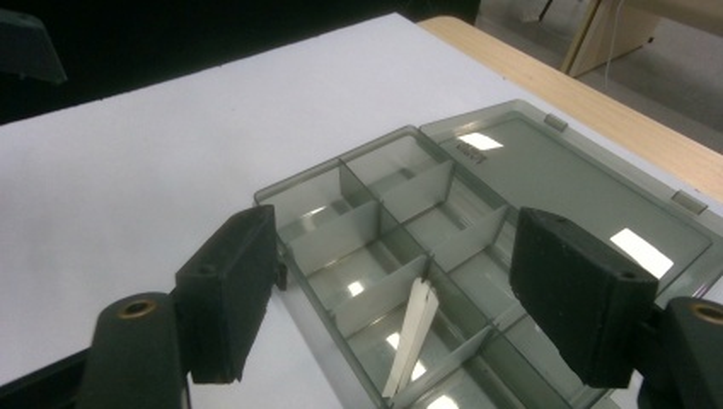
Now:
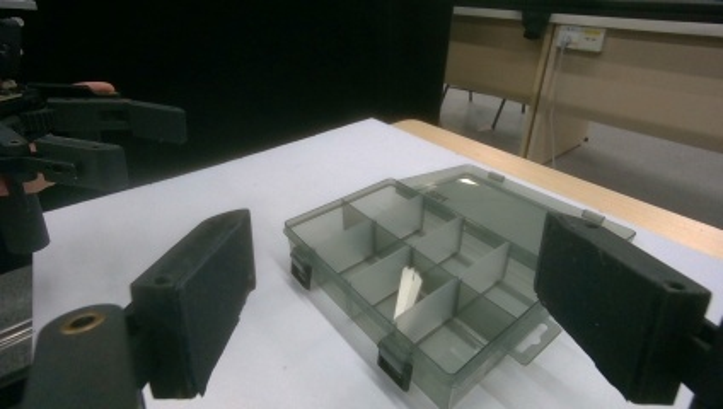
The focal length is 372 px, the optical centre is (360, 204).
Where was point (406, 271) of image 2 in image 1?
[418, 286]
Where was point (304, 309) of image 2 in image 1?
[277, 319]
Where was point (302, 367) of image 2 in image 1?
out of view
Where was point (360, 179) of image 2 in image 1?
[371, 110]
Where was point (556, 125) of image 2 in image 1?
[621, 21]
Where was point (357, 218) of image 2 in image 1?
[358, 190]
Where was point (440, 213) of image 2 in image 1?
[476, 189]
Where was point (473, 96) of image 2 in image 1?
out of view
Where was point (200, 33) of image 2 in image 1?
out of view
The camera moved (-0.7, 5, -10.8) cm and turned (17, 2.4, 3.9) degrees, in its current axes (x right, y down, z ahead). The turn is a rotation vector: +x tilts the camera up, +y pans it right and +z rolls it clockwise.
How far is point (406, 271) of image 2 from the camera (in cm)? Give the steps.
In image 1: (418, 286)
Lens distortion: small
Without the rotation = (418, 286) rotated by (-17, -2.4, -3.9) degrees = (418, 408)
Disparity in y = 408 − 271 = 137 px
Pixels from centre = 408 − 204 = 204 px
Depth = (focal length × move down − pixels from centre × move ahead) ÷ disparity = (372 × 5 − 204 × (-10.8)) ÷ 137 = (1860 − (-2203.2)) ÷ 137 = 4063.2 ÷ 137 = 29.7 cm
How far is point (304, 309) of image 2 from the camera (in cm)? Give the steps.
In image 1: (277, 319)
Lens distortion: small
Without the rotation = (277, 319) rotated by (-17, -2.4, -3.9) degrees = (259, 466)
Disparity in y = 466 − 309 = 157 px
Pixels from centre = 466 − 204 = 262 px
Depth = (focal length × move down − pixels from centre × move ahead) ÷ disparity = (372 × 5 − 262 × (-10.8)) ÷ 157 = (1860 − (-2829.6)) ÷ 157 = 4689.6 ÷ 157 = 29.9 cm
